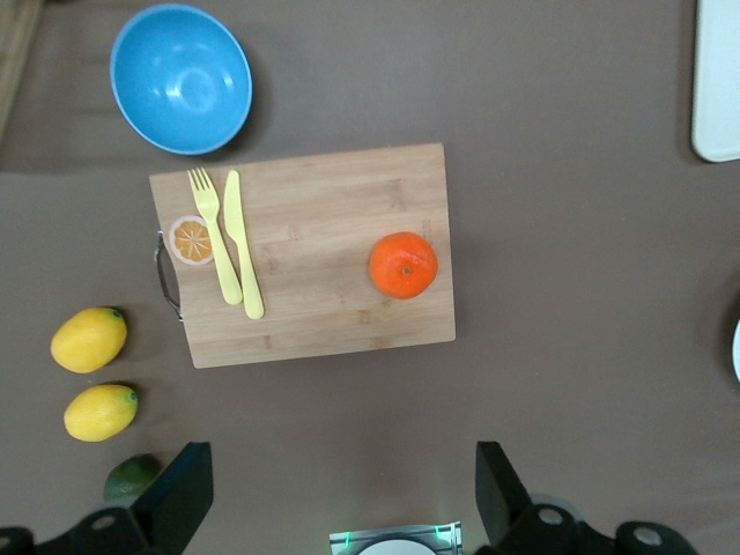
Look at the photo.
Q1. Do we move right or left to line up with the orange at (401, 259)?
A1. right

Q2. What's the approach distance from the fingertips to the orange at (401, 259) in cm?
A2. 31.3 cm

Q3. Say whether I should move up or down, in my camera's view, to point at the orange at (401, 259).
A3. up

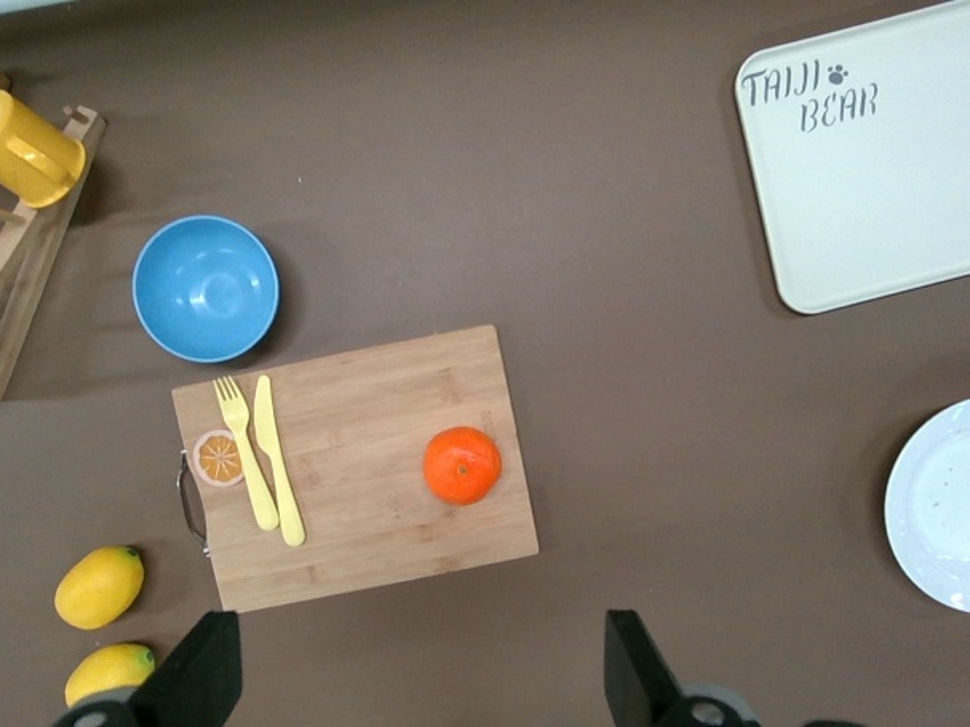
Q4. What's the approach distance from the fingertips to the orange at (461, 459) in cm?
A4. 39.8 cm

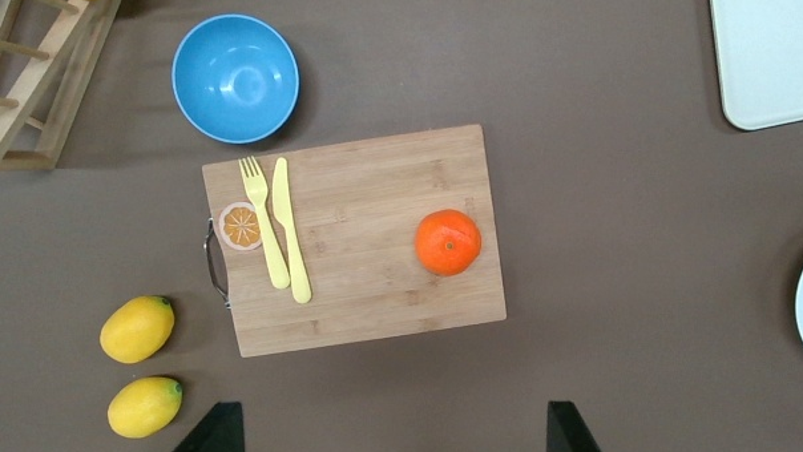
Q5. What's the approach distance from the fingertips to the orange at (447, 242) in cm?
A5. 39.2 cm

